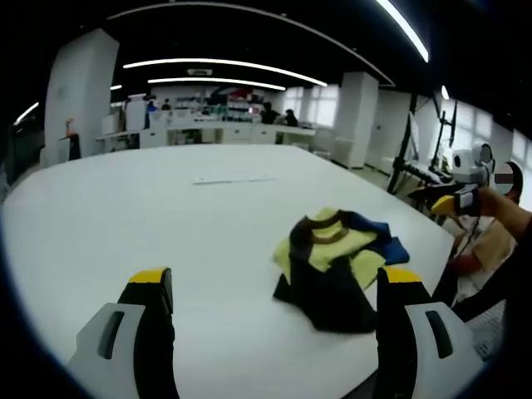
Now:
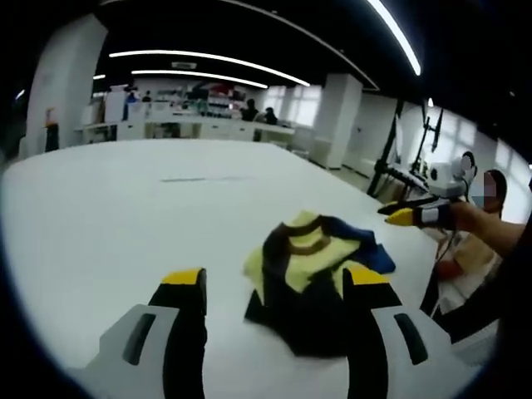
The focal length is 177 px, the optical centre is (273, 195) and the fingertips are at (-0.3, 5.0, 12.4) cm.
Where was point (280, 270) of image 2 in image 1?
[304, 255]
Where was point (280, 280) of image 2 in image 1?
[304, 263]
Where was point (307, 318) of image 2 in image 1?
[326, 297]
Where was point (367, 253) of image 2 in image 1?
[383, 244]
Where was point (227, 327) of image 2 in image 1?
[255, 306]
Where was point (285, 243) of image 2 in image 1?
[309, 235]
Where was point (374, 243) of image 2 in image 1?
[389, 234]
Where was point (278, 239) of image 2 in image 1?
[302, 231]
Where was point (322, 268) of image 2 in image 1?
[340, 255]
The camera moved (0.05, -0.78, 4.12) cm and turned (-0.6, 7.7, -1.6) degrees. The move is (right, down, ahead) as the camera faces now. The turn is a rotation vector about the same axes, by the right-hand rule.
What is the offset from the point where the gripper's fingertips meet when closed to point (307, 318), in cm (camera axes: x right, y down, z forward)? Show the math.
Same point in image 1: (326, 297)
Lens distortion: too large to triangulate
Depth ≈ 16.1 cm
Right of the camera ≈ 3.8 cm
Down from the camera ≈ 13.8 cm
From the fingertips = (right, down, depth) - fingertips = (3.8, 13.8, 16.1) - (-0.3, 5.0, 12.4) = (4.1, 8.8, 3.7) cm
Between the fingers? no
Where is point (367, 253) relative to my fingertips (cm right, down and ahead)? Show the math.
Same point in image 1: (383, 244)
Lens distortion: too large to triangulate
Depth ≈ 28.9 cm
Right of the camera ≈ 18.0 cm
Down from the camera ≈ 11.1 cm
From the fingertips = (right, down, depth) - fingertips = (18.0, 11.1, 28.9) - (-0.3, 5.0, 12.4) = (18.3, 6.1, 16.5) cm
Between the fingers? no
